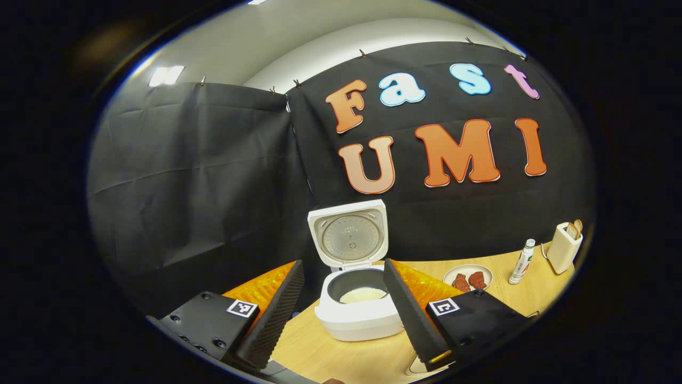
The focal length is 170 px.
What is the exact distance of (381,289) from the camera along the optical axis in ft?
1.701

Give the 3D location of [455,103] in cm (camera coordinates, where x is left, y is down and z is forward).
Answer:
(-48.9, -43.7, 51.0)

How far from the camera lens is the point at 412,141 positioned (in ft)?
2.235

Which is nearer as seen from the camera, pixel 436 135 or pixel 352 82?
pixel 436 135

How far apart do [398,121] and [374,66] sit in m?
0.434

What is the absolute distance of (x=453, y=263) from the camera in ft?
1.996

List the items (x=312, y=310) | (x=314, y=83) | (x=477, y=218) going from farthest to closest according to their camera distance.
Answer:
(x=314, y=83) > (x=477, y=218) > (x=312, y=310)

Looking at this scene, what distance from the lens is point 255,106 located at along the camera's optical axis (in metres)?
0.856

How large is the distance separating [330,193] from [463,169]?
77.5cm

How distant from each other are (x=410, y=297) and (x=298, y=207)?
98.6 centimetres

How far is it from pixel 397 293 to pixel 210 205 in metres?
0.760

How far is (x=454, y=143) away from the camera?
0.565m

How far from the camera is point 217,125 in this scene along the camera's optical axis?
62.8cm

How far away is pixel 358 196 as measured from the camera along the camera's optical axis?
3.092 feet

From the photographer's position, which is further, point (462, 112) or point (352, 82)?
point (352, 82)

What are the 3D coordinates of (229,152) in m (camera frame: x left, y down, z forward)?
(0.551, -0.230, 0.685)

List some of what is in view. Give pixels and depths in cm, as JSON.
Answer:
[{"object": "white rice cooker", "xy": [358, 319], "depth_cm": 27.7}]

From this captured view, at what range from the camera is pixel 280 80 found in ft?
3.845
